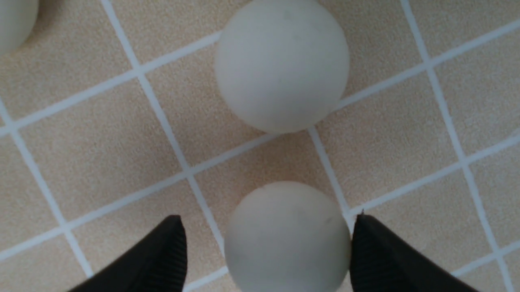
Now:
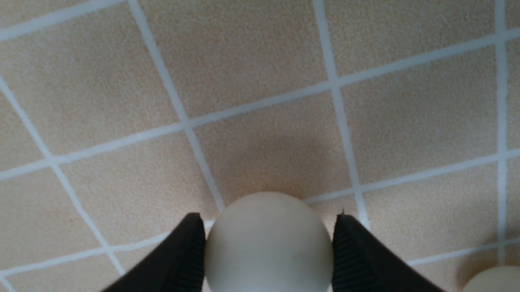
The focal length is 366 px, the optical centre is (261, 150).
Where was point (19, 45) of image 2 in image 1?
out of view
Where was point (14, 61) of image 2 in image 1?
out of view
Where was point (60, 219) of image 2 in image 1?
out of view
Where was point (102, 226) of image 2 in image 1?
out of view
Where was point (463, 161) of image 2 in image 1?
out of view
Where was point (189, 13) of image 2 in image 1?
out of view
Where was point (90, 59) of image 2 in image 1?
out of view
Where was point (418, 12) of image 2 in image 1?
out of view
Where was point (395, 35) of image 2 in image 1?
out of view
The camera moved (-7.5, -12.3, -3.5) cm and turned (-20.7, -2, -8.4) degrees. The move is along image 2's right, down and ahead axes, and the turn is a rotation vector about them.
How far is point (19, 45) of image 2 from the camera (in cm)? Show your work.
Same point in image 1: out of view, so can't triangulate
Depth by eye ≈ 10.1 cm
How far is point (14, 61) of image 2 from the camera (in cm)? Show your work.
Same point in image 1: out of view, so can't triangulate
Depth by eye ≈ 10.3 cm
